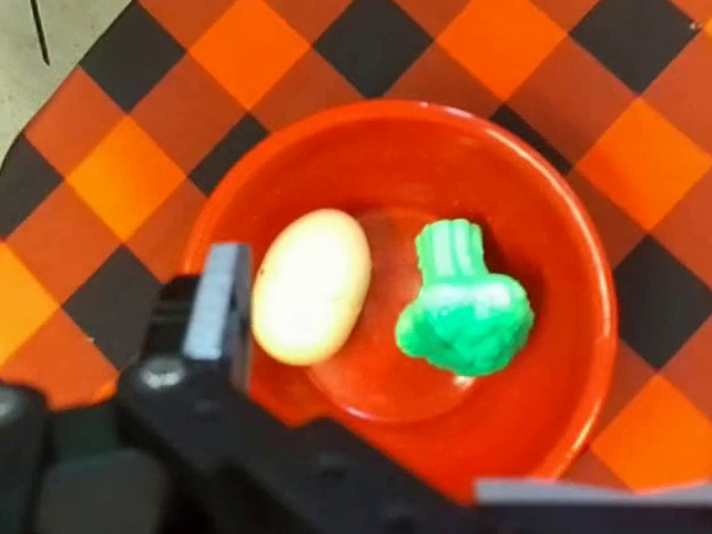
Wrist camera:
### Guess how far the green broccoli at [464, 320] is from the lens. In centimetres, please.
33.4

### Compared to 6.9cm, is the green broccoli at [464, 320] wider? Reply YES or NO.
NO.

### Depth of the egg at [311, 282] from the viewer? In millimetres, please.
372

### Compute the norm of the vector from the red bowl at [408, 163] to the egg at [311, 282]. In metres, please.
0.065

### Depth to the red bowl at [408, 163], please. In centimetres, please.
39.2

